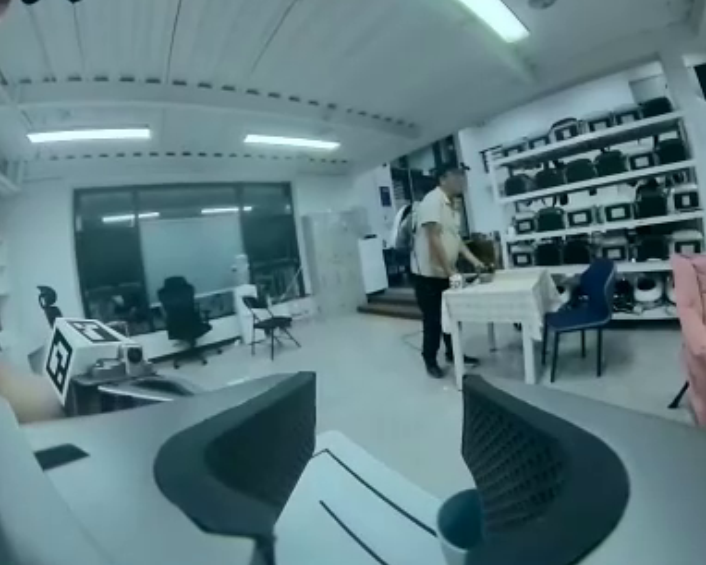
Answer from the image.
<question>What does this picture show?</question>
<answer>A robot gripper's view of a bright indoor room, where a person in a cap stands beside a table with a light cloth on it.</answer>
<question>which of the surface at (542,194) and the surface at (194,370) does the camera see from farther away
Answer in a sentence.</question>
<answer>Between the surface at (542,194) and the surface at (194,370), the more distant from the lens is the surface at (194,370).</answer>
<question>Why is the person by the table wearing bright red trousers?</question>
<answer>The trousers are actually dark, not bright red.</answer>
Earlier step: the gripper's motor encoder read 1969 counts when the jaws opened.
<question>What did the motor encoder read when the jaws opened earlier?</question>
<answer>It read 1969 counts.</answer>
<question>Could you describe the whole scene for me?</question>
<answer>Two dark gripper fingers reach into the foreground of a white-walled room lit by ceiling lights. Someone in a light short-sleeved shirt and dark trousers stands at a cloth-covered table with a blue chair next to it. Shelves full of dark and light items line the right side, and large dark windows and more chairs are on the left.</answer>
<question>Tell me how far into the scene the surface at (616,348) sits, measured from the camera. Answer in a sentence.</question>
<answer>From the viewpoint of this photo, the surface at (616,348) is 1.71m away.</answer>
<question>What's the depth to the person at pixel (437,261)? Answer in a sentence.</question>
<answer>Looking through the camera, the person at pixel (437,261) is about 2.11m away.</answer>
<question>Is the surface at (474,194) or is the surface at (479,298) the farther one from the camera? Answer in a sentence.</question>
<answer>Depth comparison of the surface at (474,194) and the surface at (479,298): the farther is the surface at (474,194).</answer>
